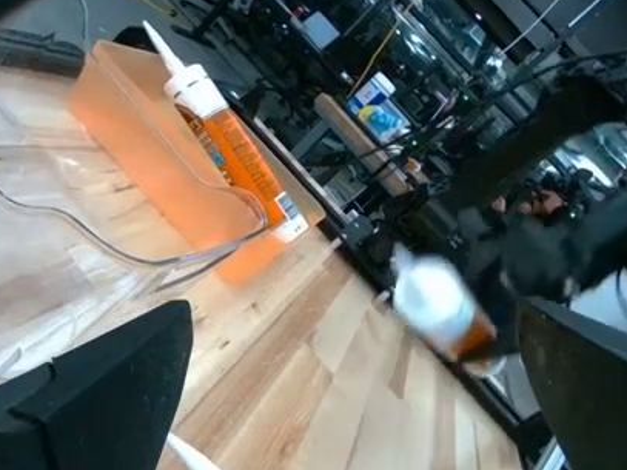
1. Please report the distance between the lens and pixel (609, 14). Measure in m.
3.445
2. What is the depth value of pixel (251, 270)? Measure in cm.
50.4
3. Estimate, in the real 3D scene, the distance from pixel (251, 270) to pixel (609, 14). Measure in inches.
155.4
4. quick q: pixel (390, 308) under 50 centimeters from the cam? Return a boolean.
False
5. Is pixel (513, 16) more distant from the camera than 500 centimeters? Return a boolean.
False
